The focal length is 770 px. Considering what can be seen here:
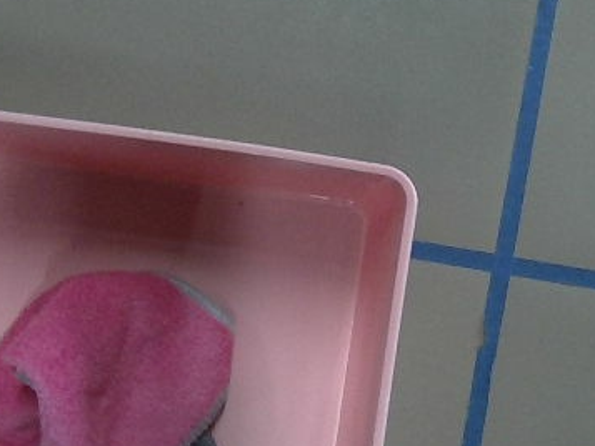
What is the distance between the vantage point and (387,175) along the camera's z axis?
0.31 metres

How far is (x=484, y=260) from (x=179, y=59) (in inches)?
7.68

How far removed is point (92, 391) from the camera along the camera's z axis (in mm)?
362

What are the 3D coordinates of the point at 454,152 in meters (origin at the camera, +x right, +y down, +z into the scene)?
(0.083, -0.038, 0.411)

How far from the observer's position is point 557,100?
1.349ft

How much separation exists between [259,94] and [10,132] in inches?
5.21

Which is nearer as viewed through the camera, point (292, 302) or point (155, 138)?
point (155, 138)

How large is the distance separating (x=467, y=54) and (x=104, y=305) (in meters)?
0.23

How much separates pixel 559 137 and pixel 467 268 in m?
0.09

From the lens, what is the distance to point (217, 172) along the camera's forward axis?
37.1cm

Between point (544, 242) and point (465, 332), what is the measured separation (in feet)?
0.21

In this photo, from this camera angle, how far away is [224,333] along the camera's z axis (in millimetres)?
397

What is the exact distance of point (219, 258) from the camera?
409 millimetres

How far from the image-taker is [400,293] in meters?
0.31

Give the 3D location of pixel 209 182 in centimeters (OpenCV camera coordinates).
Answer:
(-4.6, -2.1, 40.2)

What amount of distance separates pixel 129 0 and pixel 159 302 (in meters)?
0.16

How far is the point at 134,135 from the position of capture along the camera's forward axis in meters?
0.31

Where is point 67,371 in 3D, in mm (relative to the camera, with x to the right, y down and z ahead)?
(-102, 66, 343)

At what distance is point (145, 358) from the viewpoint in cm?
39.2

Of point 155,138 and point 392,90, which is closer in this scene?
point 155,138
